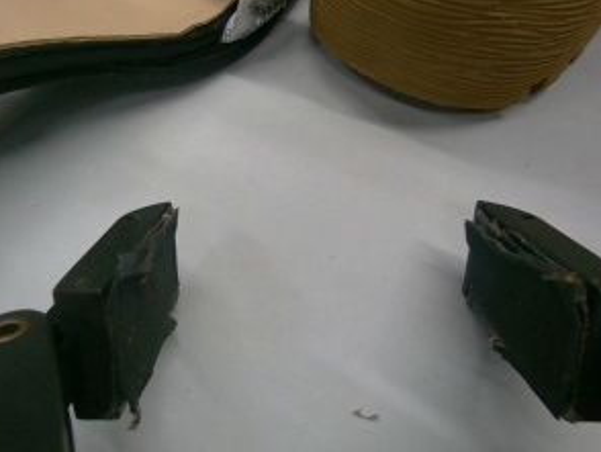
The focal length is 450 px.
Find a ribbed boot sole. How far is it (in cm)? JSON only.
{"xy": [465, 27], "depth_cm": 10.9}
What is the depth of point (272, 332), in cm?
10.1
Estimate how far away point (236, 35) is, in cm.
14.4
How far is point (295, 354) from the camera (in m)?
0.098
